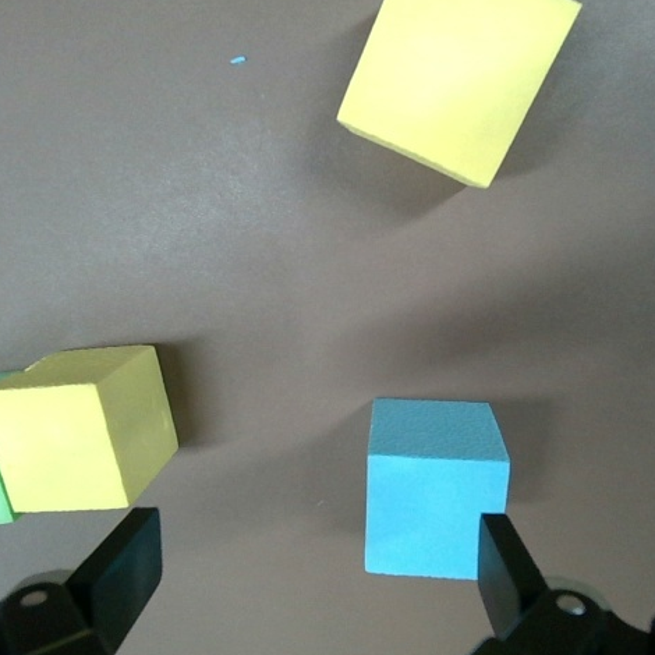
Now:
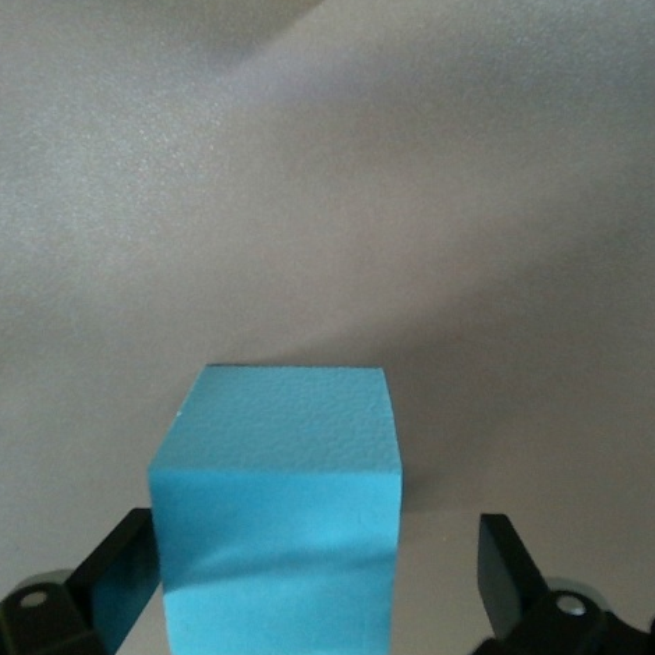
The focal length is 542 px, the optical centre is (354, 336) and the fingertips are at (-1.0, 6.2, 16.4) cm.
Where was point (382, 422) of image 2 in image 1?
[494, 435]
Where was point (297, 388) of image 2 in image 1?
[438, 413]
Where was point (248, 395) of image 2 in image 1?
[409, 416]
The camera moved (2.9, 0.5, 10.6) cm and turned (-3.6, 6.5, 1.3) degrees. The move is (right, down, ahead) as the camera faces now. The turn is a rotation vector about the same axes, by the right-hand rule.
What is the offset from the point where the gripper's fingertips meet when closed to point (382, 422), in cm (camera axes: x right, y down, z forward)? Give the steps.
In image 1: (494, 435)
Lens distortion: small
With the camera's turn undone = (494, 435) rotated by (3.6, -6.5, -1.3) degrees = (431, 396)
Shift in x = 431 - 382 = 49 px
Pixels from centre = 431 - 354 = 77 px
Depth = (focal length * move right - pixels from centre * move ahead) / shift = (542 * 2.9 - 77 * 10.6) / 49 = (1571.8 - 816.2) / 49 = 755.6 / 49 = 15.4 cm
Right of the camera = (x - centre x) * depth / focal length = (382 - 354) * 15.4 / 542 = 0.8 cm
Down from the camera = (y - centre y) * depth / focal length = (422 - 336) * 15.4 / 542 = 2.4 cm
Offset = (right, down, depth) - fingertips = (0.8, 2.4, 15.4) - (-1.0, 6.2, 16.4) = (1.8, -3.8, -1.0) cm
Would the fingertips close on that exact spot? no
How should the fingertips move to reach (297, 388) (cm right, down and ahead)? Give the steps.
In image 1: (438, 413)
Lens distortion: small
With the camera's turn undone = (438, 413) rotated by (3.6, -6.5, -1.3) degrees = (377, 377)
Shift in x = 377 - 297 = 80 px
Pixels from centre = 377 - 354 = 23 px
Depth = (focal length * move right - pixels from centre * move ahead) / shift = (542 * 2.9 - 23 * 10.6) / 80 = (1571.8 - 243.8) / 80 = 1328 / 80 = 16.6 cm
Right of the camera = (x - centre x) * depth / focal length = (297 - 354) * 16.6 / 542 = -1.7 cm
Down from the camera = (y - centre y) * depth / focal length = (388 - 336) * 16.6 / 542 = 1.6 cm
Offset = (right, down, depth) - fingertips = (-1.7, 1.6, 16.6) - (-1.0, 6.2, 16.4) = (-0.7, -4.6, 0.2) cm
Would the fingertips close on that exact spot? no
